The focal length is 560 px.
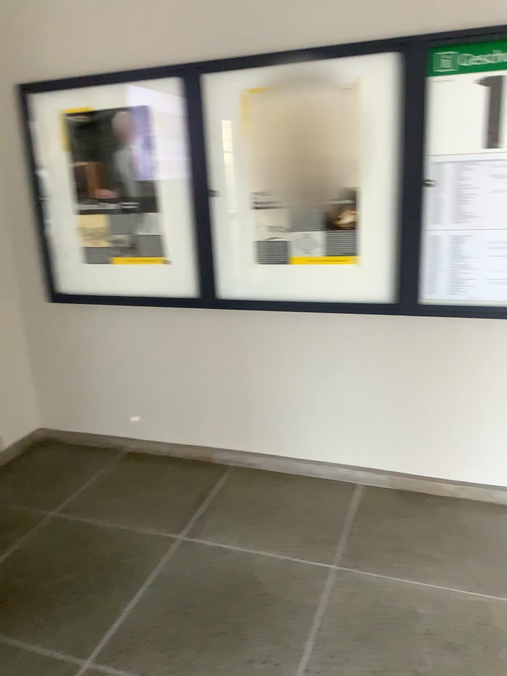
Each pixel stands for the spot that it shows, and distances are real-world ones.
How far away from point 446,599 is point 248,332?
4.83 feet

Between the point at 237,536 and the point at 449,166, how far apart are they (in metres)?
1.80

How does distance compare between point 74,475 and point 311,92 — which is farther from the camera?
point 74,475

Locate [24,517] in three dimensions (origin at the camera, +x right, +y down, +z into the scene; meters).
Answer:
(-1.08, 0.88, 2.65)

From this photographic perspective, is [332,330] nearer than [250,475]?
Yes

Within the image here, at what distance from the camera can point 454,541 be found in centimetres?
234

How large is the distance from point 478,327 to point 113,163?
6.32 feet

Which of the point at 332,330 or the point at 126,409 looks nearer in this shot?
the point at 332,330

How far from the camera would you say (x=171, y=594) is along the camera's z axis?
6.95 feet

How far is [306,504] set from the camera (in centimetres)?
266

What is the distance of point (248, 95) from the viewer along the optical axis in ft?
8.25

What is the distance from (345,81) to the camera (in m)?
2.38

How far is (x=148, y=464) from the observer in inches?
121

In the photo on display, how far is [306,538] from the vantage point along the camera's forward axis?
2.41 meters

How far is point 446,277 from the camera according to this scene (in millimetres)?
2445

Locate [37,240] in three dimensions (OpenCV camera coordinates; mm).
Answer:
(-1204, -504, 3148)

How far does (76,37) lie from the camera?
2.71 metres

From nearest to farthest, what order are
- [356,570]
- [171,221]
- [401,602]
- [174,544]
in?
[401,602] → [356,570] → [174,544] → [171,221]

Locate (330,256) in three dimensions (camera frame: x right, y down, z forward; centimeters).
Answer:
(36, -34, 261)

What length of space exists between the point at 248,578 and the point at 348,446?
914 mm

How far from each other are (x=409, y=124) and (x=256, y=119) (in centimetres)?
68

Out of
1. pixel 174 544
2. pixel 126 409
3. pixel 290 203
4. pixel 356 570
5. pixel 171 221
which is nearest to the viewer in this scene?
pixel 356 570

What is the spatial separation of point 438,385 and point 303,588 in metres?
1.09
